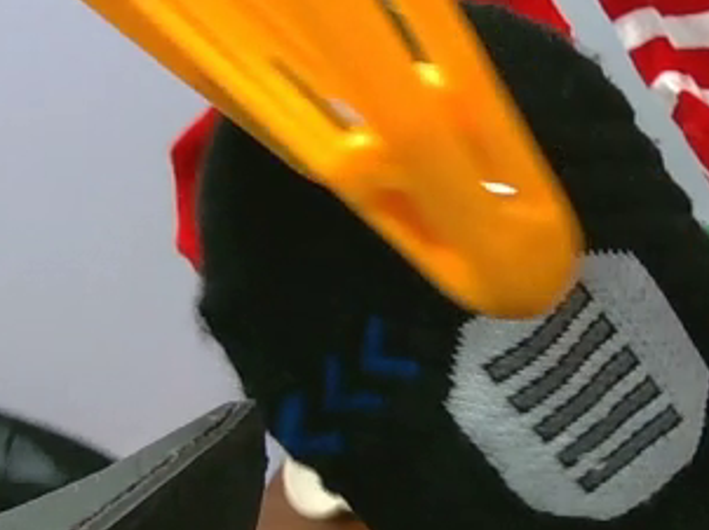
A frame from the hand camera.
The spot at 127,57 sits 93 centimeters from the camera.
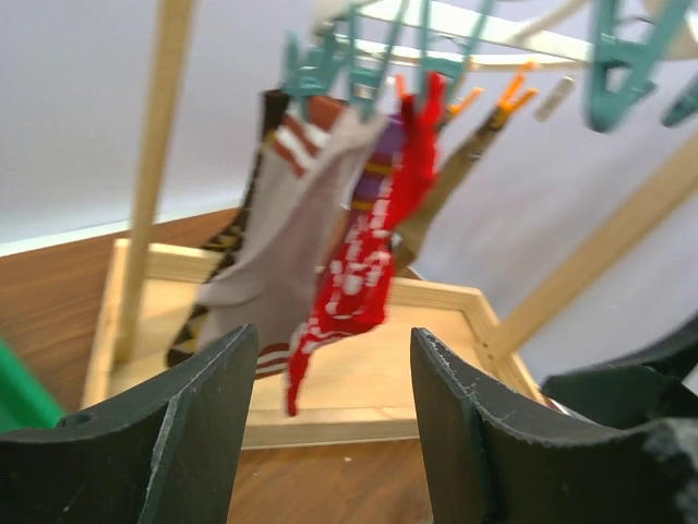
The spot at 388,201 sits 19 centimeters from the camera.
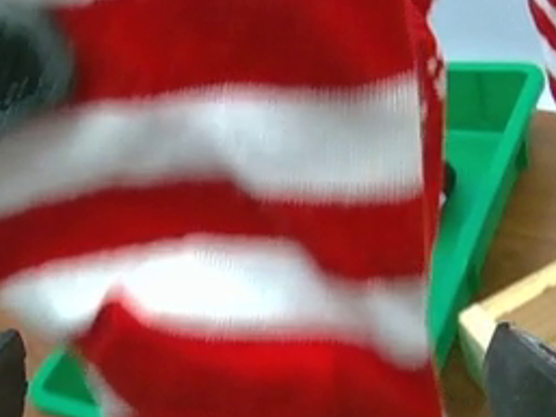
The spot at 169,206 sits 12 centimeters from the camera.
